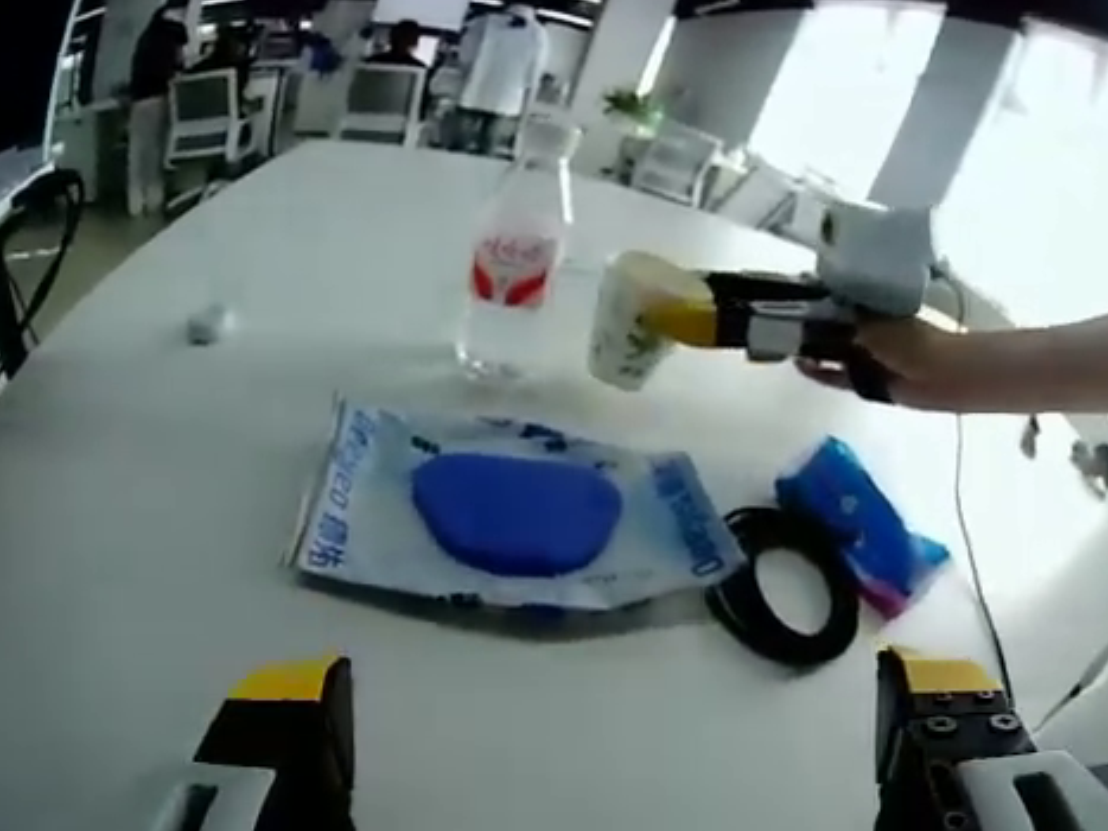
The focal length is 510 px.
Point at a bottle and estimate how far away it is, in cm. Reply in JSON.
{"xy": [527, 224], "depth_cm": 26.2}
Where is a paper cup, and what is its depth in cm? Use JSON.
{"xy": [641, 278], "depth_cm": 30.1}
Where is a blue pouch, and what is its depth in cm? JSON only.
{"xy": [895, 561], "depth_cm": 29.2}
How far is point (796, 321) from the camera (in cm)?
27.5
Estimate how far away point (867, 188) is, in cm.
269.0
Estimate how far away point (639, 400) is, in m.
0.377
